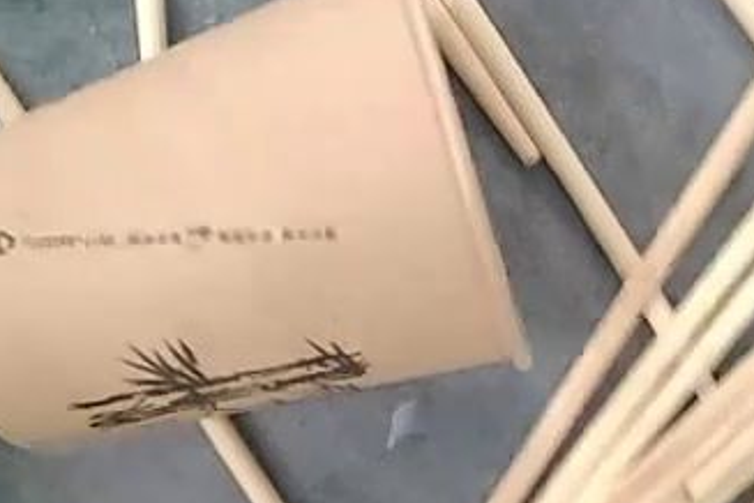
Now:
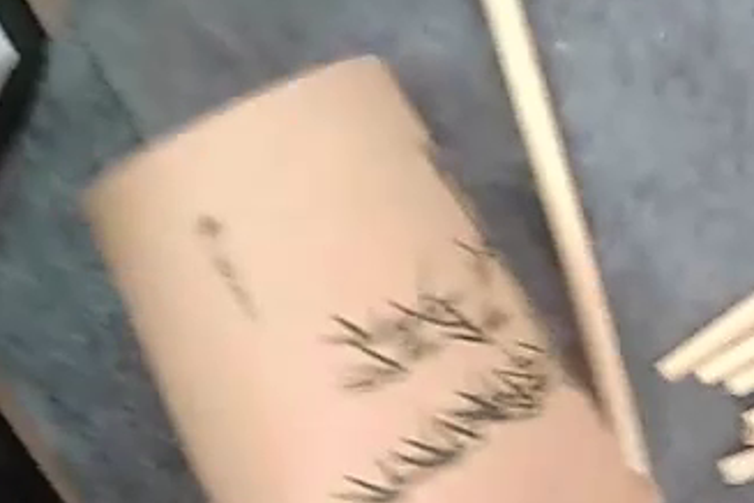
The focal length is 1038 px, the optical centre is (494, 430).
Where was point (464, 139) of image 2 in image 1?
[180, 452]
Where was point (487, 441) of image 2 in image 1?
out of view
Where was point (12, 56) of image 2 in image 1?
out of view
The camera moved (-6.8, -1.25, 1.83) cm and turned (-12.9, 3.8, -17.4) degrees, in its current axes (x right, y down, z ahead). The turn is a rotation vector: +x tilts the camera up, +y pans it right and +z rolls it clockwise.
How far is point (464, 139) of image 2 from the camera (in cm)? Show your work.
In image 1: (180, 452)
Lens distortion: small
Without the rotation = (180, 452) rotated by (12.9, -3.8, 17.4) degrees = (137, 104)
Shift in x = 137 - 464 = -327 px
Pixels from centre = 137 - 494 = -357 px
Depth = (focal length · move right - pixels from centre · move ahead) / shift = (1038 · (-6.8) - (-357) · 1.83) / (-327) = (-7058.4 - (-653.31)) / (-327) = -6405.09 / (-327) = 19.6 cm
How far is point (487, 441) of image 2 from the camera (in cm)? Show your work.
In image 1: out of view, so can't triangulate
Estimated depth ≈ 16.0 cm
